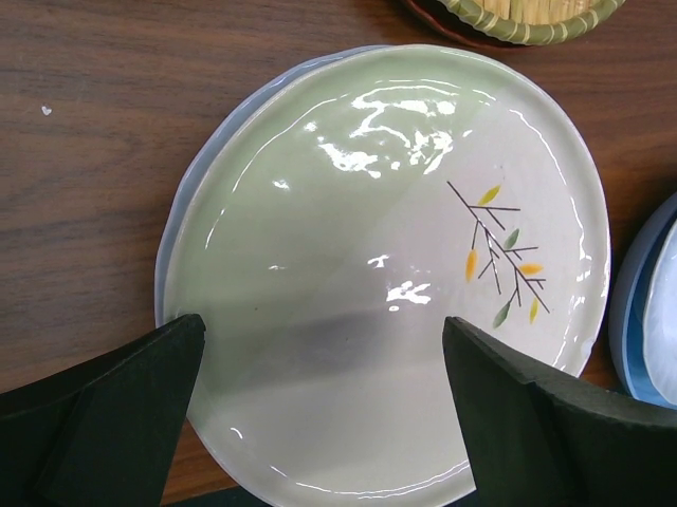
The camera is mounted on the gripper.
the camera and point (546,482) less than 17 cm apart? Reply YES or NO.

YES

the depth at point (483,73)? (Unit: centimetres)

16.6 cm

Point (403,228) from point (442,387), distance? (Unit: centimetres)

8.1 cm

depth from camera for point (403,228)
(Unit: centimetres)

17.3 cm

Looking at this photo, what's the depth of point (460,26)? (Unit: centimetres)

19.0 cm

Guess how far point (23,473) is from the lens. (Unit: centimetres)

6.5 cm

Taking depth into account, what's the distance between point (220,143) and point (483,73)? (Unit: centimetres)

10.8 cm

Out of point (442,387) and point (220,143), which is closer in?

point (220,143)

